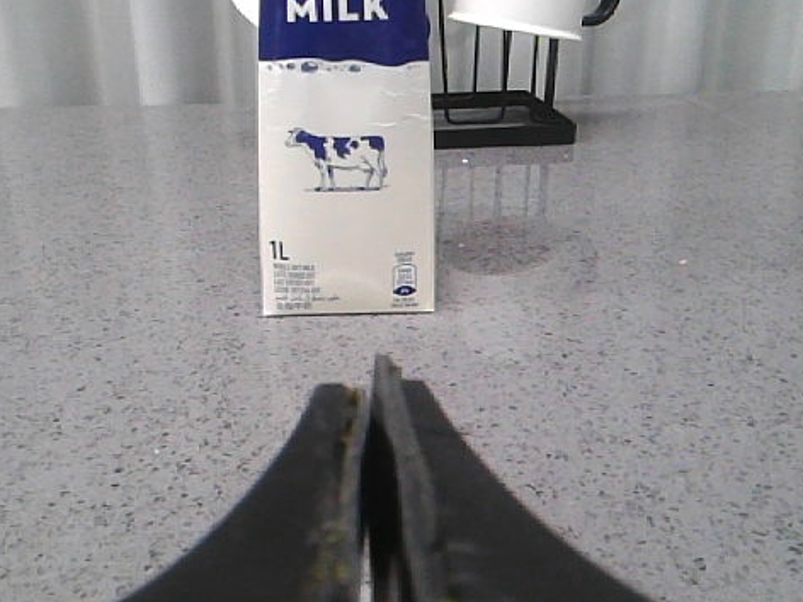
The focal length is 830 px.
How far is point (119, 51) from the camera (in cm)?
76.5
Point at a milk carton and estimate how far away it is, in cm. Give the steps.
Position in the image: (344, 28)
Edges: (260, 95), (430, 90)
Span in the image = √((430 - 260)² + (95 - 90)²) = 170 px
Actual span ≈ 6.5 cm
Depth = focal length · actual span / span in the image = 830 · 6.5 / 170 = 31.7 cm
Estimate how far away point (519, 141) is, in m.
0.612
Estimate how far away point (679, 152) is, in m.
0.589
